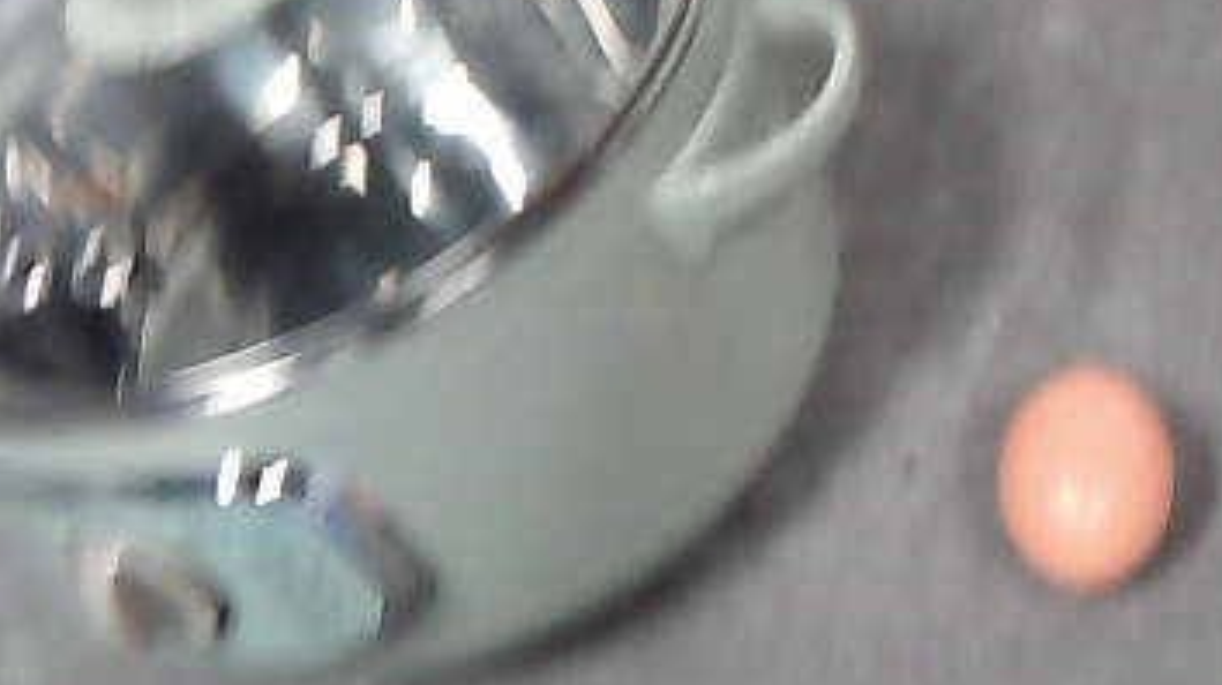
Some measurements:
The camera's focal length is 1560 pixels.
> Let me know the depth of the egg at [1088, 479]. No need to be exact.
about 37 centimetres
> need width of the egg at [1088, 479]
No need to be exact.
about 4 centimetres
